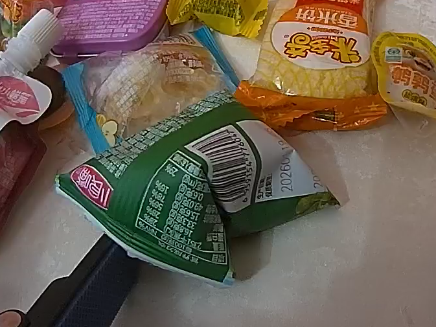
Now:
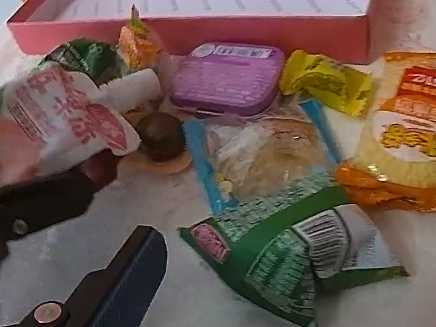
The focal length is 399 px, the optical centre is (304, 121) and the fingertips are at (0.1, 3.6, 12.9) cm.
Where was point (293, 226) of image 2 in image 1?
[185, 146]
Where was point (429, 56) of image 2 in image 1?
out of view
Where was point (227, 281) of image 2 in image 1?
[116, 231]
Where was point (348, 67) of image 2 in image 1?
out of view
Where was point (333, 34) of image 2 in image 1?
out of view
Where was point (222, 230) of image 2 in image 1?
[103, 167]
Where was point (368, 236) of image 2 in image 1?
[281, 156]
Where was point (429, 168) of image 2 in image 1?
[345, 75]
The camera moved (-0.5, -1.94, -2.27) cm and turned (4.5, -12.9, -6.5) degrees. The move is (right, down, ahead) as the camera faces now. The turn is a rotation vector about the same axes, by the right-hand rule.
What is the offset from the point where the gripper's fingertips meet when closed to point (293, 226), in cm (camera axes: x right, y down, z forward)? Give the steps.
Match in image 1: (185, 146)
Lens distortion: small
Corrected for the turn = (185, 146) rotated by (-4.5, 12.9, 6.5) degrees = (274, 168)
Shift in y = 168 - 226 = -58 px
Pixels from centre = 168 - 121 = 47 px
Depth = (focal length · move down - pixels from centre · move ahead) / shift = (399 · (-1.94) - 47 · (-2.27)) / (-58) = (-774.06 - (-106.69)) / (-58) = -667.37 / (-58) = 11.5 cm
Right of the camera = (x - centre x) · depth / focal length = (293 - 304) · 11.5 / 399 = -0.3 cm
Down from the camera = (y - centre y) · depth / focal length = (226 - 121) · 11.5 / 399 = 3.0 cm
From the fingertips = (right, down, depth) - fingertips = (-0.3, 3.0, 11.5) - (0.1, 3.6, 12.9) = (-0.4, -0.6, -1.4) cm
Between the fingers? yes
